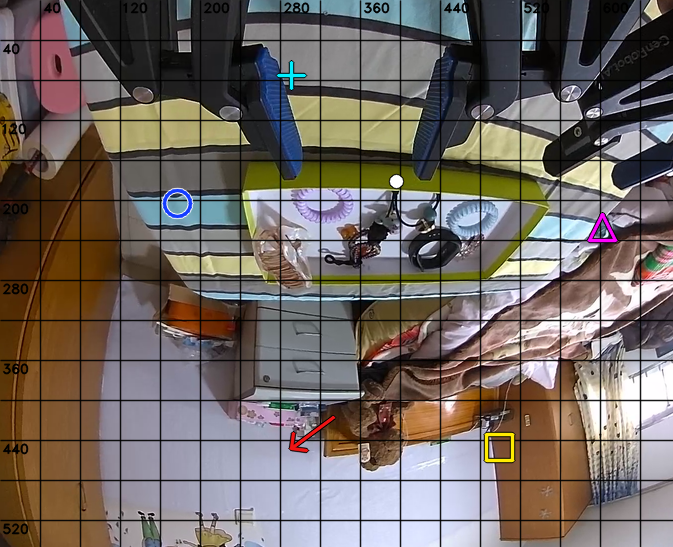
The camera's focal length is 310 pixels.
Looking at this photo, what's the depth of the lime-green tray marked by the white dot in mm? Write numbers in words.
two hundred twenty-two millimetres
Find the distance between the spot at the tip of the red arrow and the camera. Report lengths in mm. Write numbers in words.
one thousand two hundred eighty-four millimetres
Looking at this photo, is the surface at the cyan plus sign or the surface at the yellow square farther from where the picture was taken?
the surface at the yellow square
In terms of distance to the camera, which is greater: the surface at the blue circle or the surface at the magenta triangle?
the surface at the magenta triangle
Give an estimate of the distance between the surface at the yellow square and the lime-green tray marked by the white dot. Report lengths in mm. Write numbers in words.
two thousand four hundred sixty-four millimetres
